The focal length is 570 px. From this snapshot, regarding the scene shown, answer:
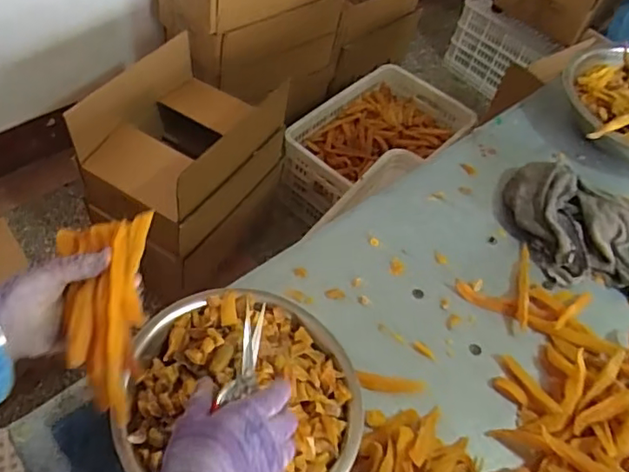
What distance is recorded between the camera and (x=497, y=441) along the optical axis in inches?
28.02

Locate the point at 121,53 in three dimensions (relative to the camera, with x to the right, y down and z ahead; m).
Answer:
(-0.593, -0.557, 1.659)

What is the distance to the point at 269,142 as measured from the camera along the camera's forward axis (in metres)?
1.460

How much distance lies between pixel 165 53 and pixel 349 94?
2.274 feet

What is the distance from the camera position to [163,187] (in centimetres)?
128.8

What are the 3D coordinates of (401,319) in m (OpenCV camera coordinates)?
(0.114, 0.111, 0.801)

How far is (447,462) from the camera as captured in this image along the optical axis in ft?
2.130

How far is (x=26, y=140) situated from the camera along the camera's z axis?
162.7cm

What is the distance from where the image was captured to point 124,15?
5.303ft

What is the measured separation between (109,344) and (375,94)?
1.597 m

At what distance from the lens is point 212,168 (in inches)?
50.30

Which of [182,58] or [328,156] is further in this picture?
[328,156]

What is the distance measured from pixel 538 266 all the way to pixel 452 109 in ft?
3.634

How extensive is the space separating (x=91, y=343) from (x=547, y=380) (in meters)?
0.559

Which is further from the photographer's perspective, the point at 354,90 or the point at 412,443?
the point at 354,90

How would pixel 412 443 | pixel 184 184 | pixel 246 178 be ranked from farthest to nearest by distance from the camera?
pixel 246 178, pixel 184 184, pixel 412 443

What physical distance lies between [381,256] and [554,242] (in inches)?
9.87

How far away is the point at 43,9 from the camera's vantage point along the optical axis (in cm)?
159.1

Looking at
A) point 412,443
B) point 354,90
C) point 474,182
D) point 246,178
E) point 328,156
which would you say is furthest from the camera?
point 354,90

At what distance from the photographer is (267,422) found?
502 millimetres

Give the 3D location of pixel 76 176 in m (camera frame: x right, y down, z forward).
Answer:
(-0.762, -0.189, 1.743)

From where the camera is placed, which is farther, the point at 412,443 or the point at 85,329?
the point at 412,443

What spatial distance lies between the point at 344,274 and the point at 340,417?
23.0 centimetres
